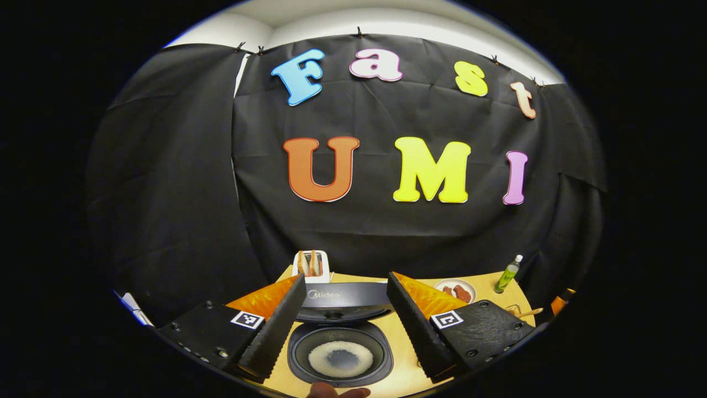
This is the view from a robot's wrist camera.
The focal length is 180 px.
Operator: distance camera pixel x=444, y=267
Roughly is fine. Reply in plain English.
Robot: 0.74 metres or so.
Operator: depth of pixel x=267, y=132
Roughly is fine. Reply in plain English.
Robot: 0.68 metres, roughly.
Operator: Determine whether pixel x=406, y=229 is positioned at a distance of less than 1 metre from the camera.
Robot: yep
